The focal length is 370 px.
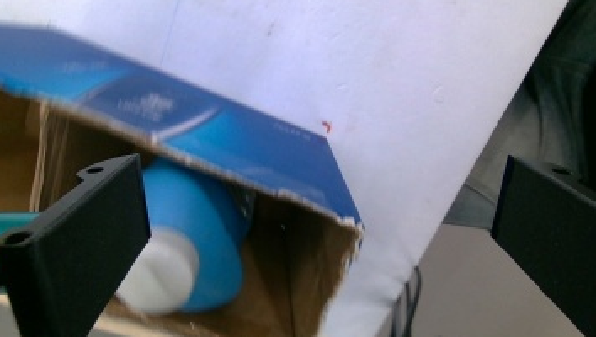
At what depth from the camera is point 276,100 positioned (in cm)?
31.8

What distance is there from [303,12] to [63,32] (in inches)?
7.57

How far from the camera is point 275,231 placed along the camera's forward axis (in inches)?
13.11

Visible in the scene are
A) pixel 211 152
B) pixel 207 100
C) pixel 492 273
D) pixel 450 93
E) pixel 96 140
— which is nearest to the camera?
pixel 211 152

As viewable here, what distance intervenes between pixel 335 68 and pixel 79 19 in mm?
213

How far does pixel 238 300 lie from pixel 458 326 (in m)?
1.33

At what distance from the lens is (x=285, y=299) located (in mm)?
251

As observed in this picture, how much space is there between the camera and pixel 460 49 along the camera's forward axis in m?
0.31

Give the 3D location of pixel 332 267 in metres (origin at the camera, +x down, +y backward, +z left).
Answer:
(0.053, -0.198, -0.018)

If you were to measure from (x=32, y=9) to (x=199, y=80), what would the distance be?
0.461 feet

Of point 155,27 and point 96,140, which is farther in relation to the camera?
point 155,27

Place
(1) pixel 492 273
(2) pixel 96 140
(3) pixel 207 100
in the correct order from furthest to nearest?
1. (1) pixel 492 273
2. (3) pixel 207 100
3. (2) pixel 96 140

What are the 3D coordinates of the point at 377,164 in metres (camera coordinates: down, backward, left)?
(-0.004, -0.343, -0.074)

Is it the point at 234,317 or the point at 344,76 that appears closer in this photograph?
the point at 234,317

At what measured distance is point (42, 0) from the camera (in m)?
0.28

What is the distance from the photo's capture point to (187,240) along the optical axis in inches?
6.10

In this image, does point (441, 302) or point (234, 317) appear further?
point (441, 302)

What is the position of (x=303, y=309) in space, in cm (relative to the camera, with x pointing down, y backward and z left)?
(8.5, -22.4, -0.3)

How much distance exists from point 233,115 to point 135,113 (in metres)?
0.09

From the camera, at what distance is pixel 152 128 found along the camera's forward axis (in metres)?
0.17

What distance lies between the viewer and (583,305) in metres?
0.07

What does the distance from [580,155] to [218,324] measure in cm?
46.0

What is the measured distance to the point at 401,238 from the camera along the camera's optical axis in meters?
0.37
